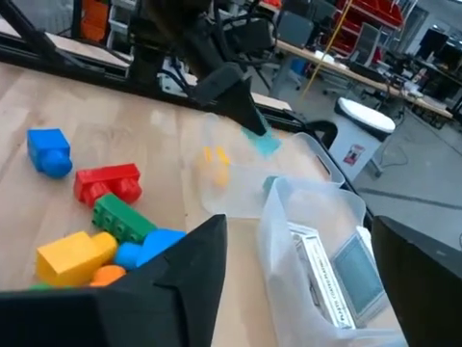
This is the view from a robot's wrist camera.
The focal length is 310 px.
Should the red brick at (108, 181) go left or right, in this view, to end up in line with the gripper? right
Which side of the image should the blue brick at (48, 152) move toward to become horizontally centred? right
